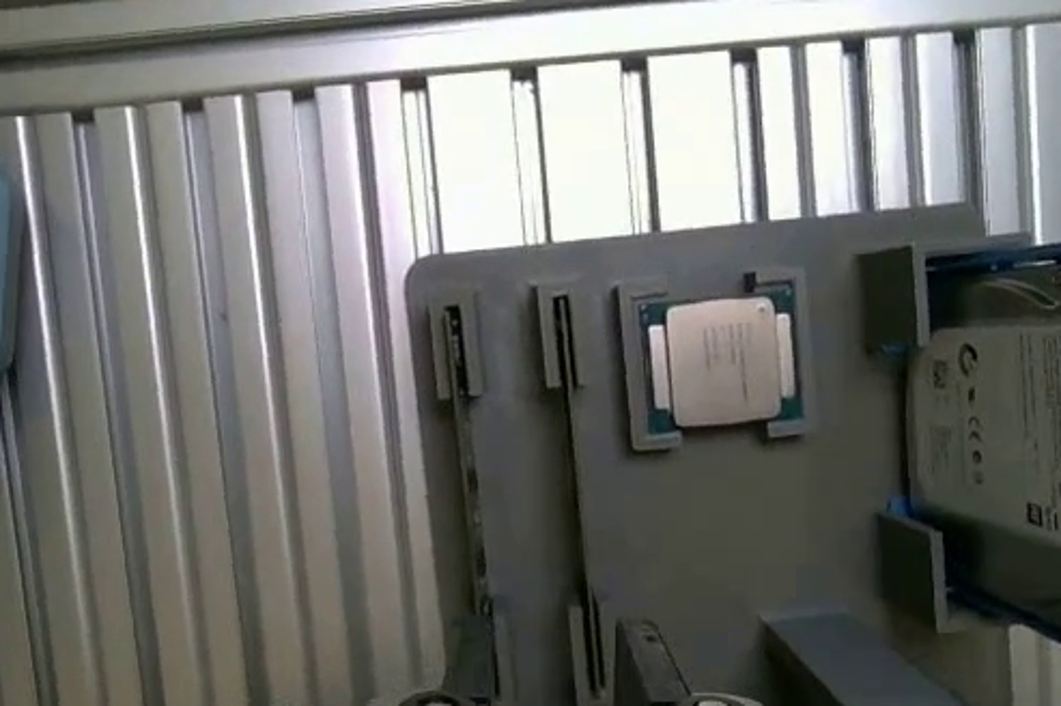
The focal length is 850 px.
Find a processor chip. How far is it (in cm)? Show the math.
Pixel: (724, 339)
Edge pixels: (716, 299), (732, 423)
Span in pixels = sqrt((732 - 716)^2 + (423 - 299)^2) = 125 px
Actual span: about 4.3 cm
Distance = focal length * actual span / span in pixels = 850 * 4.3 / 125 = 29.2 cm
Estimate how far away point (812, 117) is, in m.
0.31
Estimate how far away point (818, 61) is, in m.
0.30
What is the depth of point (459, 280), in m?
0.30
